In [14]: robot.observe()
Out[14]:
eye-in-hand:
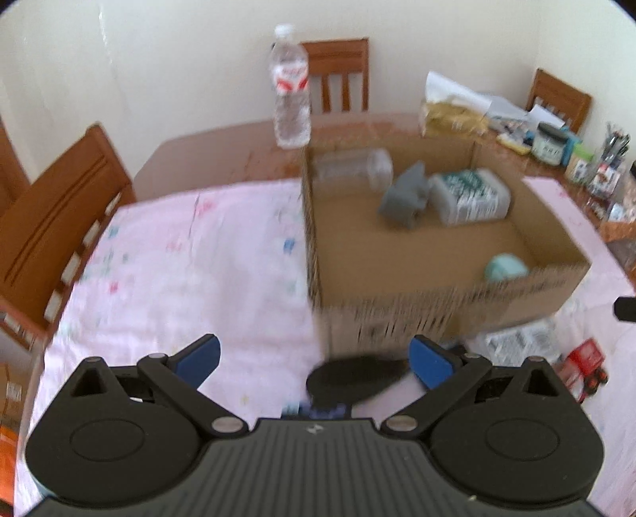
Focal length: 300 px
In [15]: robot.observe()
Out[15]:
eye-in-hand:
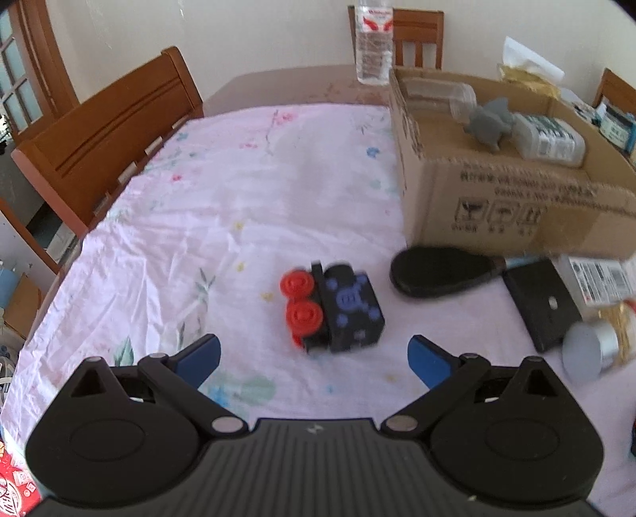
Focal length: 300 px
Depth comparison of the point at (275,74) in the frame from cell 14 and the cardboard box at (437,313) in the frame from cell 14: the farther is the point at (275,74) in the frame from cell 14.
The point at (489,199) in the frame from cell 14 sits 27.8 cm from the camera.
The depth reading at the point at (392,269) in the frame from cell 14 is 27.4 cm.
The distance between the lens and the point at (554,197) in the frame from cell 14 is 36.9 cm.
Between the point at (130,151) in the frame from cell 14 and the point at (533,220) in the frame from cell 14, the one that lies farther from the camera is the point at (130,151) in the frame from cell 14.
